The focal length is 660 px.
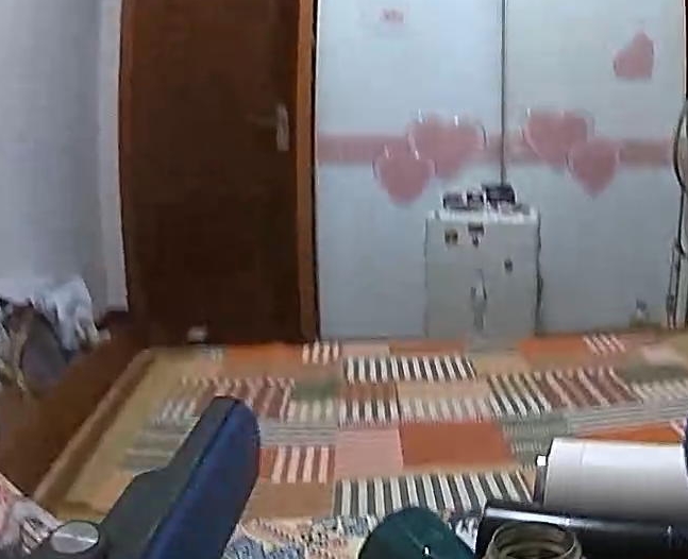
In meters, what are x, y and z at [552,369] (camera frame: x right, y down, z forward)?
(0.455, 0.203, 1.387)

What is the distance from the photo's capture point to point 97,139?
9.360 ft

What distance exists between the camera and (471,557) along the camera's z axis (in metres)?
0.403

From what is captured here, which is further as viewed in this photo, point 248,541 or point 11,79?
point 11,79

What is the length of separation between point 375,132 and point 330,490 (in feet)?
5.289

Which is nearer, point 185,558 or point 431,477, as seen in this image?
point 185,558

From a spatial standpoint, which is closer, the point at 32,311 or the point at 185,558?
the point at 185,558

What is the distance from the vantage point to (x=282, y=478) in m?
0.992

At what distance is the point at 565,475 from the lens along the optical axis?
471 millimetres

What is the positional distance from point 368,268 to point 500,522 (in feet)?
6.540

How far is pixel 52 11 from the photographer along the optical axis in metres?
2.222

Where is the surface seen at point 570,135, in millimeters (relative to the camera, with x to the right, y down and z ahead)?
(837, -539, 2295)

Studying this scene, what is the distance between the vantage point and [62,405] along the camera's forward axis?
1070 mm

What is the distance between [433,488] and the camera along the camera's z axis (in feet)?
3.091

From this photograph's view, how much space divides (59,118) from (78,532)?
8.731ft

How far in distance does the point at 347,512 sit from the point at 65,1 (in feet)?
7.667

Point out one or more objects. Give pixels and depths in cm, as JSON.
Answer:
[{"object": "black flask", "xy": [622, 542], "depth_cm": 39.6}, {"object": "white flask", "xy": [610, 472], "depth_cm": 45.8}, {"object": "teal cup", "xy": [410, 551], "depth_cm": 40.9}]

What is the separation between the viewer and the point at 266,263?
2.997 meters
